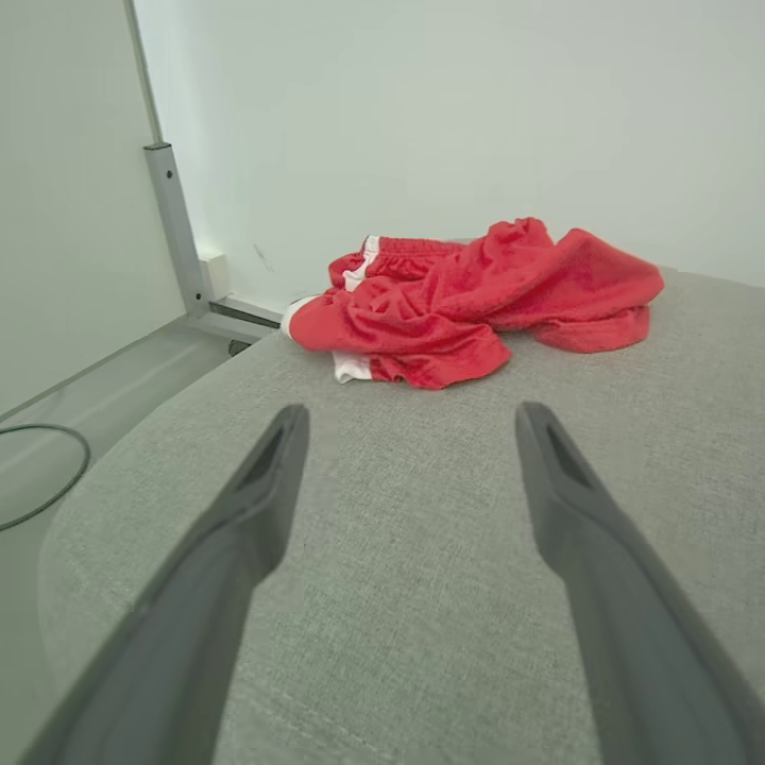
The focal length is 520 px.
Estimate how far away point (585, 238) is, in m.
0.34
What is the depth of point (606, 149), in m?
0.61
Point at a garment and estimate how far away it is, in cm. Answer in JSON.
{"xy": [471, 302], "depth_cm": 32.2}
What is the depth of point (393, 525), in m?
0.24
